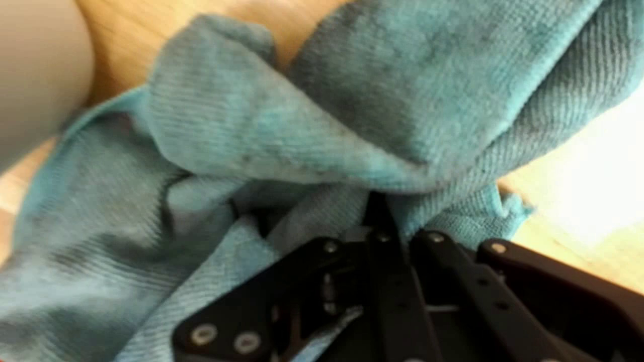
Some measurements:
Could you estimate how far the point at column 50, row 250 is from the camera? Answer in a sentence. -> From where the picture was taken, the point at column 50, row 250 is about 14.9 cm away.
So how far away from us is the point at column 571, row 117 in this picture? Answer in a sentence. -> The distance between the camera and the point at column 571, row 117 comes out to 12.7 cm.
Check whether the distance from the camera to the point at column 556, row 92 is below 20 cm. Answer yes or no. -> Yes
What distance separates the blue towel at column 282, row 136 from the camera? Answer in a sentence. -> The camera is separated from the blue towel at column 282, row 136 by 11.6 cm.
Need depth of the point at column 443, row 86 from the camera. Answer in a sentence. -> From the viewpoint of this photo, the point at column 443, row 86 is 13.1 cm away.
